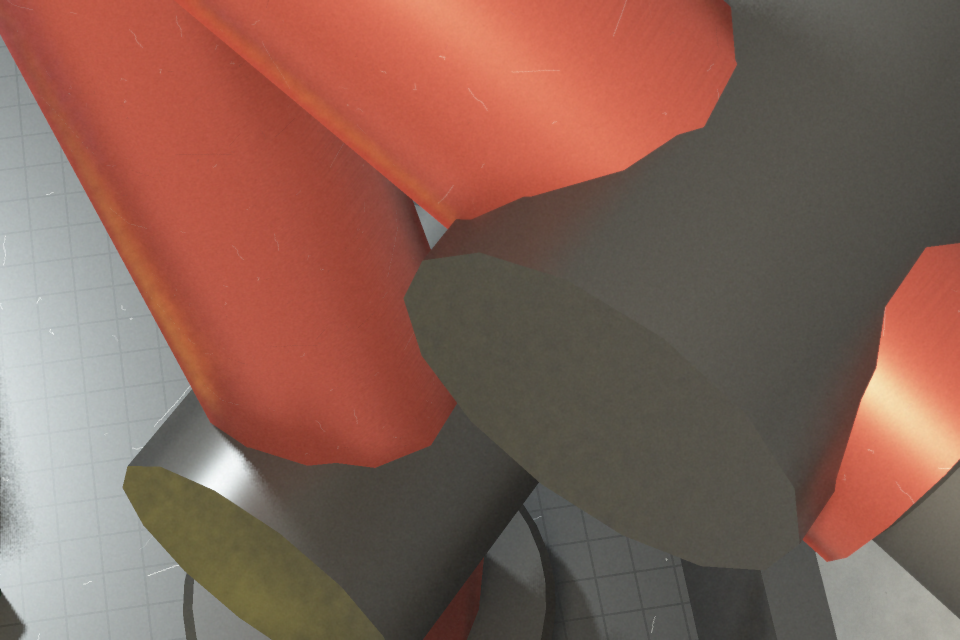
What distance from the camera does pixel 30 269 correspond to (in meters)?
0.971

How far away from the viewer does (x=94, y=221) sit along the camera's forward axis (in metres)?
0.983

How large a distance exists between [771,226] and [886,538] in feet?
0.297

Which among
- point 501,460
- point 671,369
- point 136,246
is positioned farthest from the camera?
point 501,460

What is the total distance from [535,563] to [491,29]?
42.2cm

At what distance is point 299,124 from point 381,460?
0.141 meters

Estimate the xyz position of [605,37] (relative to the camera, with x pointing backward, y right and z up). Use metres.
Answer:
(-0.495, 0.027, 0.061)

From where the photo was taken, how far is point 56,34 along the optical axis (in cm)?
54.5

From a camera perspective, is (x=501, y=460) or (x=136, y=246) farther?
(x=501, y=460)

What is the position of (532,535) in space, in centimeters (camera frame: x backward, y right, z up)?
(-88.5, 2.0, -8.4)

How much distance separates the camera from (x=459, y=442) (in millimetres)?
703

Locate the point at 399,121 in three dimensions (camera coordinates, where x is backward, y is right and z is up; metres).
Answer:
(-0.502, -0.018, 0.044)

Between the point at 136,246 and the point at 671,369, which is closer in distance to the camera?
the point at 671,369

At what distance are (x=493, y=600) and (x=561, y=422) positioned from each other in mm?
341

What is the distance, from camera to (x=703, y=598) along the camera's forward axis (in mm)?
883

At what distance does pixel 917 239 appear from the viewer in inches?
20.23

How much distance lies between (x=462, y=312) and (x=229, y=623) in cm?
36.8

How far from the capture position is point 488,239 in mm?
500

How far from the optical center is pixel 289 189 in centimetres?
59.6

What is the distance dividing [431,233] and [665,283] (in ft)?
0.809

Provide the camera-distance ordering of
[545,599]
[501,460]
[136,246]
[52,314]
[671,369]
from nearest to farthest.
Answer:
[671,369] < [136,246] < [501,460] < [545,599] < [52,314]

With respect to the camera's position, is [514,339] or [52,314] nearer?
[514,339]

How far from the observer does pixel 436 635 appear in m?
0.816
